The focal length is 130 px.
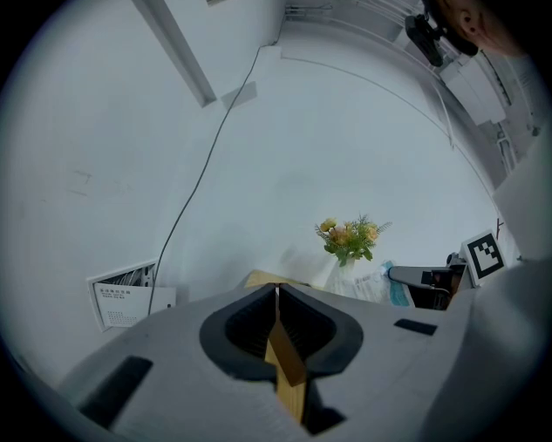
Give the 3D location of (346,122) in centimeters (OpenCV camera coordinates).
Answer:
(36.5, -50.8, 53.5)

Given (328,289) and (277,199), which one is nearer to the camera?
(328,289)

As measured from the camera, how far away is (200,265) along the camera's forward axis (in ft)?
1.80

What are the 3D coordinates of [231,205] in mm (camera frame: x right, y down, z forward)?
(-192, -68, 548)

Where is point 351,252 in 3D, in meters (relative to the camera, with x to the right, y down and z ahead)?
(0.222, 0.093, 0.350)

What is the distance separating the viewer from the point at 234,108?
55.3 centimetres

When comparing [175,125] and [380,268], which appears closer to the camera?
[380,268]

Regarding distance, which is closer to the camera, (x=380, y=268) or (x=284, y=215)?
(x=380, y=268)

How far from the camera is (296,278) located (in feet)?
1.79

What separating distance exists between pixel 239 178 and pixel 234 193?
0.07 meters

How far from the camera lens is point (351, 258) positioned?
35.9 centimetres

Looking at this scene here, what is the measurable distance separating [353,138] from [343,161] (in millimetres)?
158

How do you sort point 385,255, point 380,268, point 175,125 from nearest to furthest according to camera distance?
point 380,268 → point 175,125 → point 385,255

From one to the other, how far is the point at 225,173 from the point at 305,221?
1.351ft

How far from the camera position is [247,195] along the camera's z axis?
1.797ft

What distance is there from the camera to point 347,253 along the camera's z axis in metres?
0.35

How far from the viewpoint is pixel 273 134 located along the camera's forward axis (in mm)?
548

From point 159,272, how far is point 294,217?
0.65 m

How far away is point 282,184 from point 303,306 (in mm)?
519

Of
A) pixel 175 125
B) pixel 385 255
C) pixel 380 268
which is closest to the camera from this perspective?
pixel 380 268

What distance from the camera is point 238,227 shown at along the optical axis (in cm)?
54.8

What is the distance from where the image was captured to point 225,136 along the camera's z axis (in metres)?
0.55

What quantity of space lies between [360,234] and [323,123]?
0.56m
